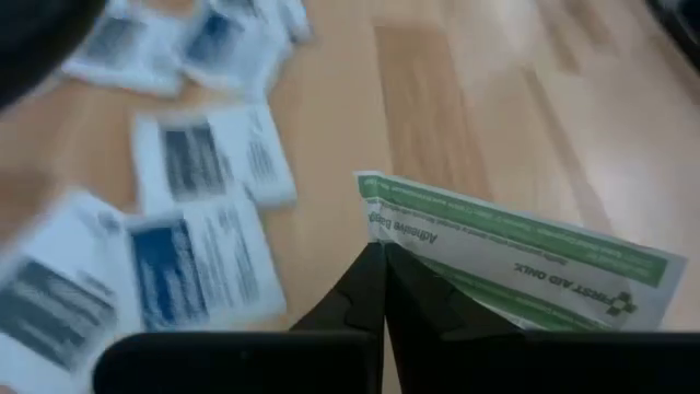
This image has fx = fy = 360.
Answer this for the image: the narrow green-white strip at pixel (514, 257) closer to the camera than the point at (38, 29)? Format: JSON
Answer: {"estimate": true}
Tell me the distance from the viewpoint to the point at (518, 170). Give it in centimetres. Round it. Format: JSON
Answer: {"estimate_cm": 17}
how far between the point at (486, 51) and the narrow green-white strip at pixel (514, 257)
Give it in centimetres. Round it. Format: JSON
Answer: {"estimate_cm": 15}
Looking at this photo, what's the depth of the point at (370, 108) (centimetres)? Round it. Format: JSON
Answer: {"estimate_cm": 17}
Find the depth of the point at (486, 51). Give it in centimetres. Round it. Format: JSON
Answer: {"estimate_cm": 21}
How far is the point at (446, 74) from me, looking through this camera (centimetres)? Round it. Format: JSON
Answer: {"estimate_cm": 20}
